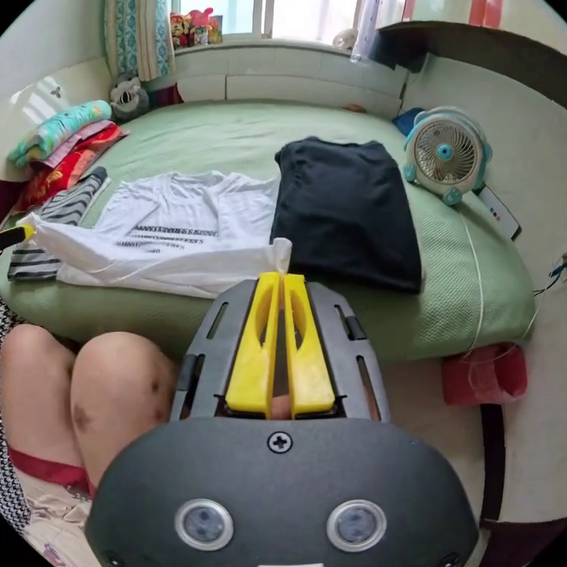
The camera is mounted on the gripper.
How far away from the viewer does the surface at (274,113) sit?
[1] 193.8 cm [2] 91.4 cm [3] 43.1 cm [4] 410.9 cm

[2] 91.4 cm

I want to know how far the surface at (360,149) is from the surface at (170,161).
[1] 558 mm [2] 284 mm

[1] 558 mm

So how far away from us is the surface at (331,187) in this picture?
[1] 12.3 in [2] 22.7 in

[1] 12.3 in

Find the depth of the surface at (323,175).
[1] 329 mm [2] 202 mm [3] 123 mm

[1] 329 mm

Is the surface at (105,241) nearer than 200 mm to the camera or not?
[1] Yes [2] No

[2] No

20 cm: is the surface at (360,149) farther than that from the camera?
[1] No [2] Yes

[2] Yes

